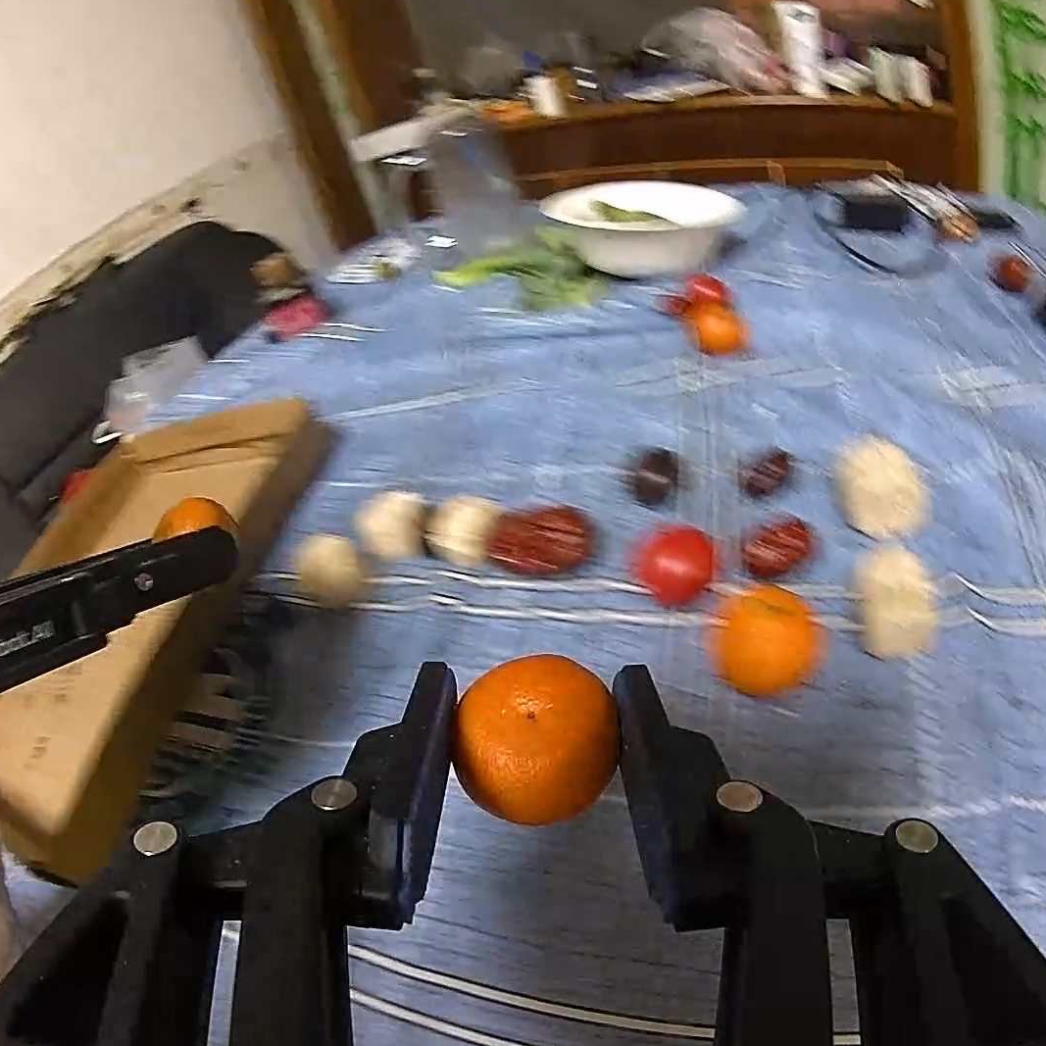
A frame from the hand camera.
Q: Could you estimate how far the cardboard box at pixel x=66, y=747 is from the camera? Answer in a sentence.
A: It's roughly 23.6 centimeters from the lens.
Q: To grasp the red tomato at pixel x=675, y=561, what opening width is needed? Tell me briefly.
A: roughly 2.9 centimeters
